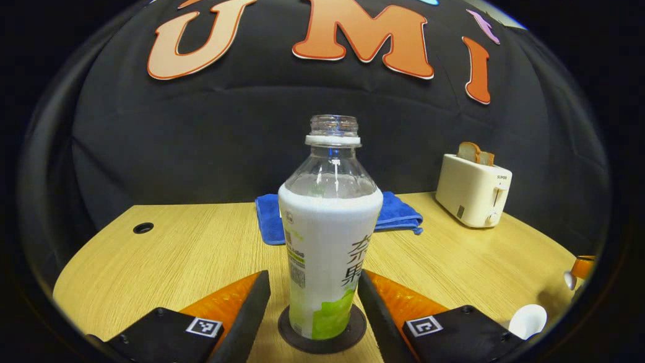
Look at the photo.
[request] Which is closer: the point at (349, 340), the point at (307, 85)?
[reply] The point at (349, 340)
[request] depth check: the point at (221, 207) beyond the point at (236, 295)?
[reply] Yes
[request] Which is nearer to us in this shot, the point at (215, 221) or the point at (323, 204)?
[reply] The point at (323, 204)
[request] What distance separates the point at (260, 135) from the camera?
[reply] 0.415 m
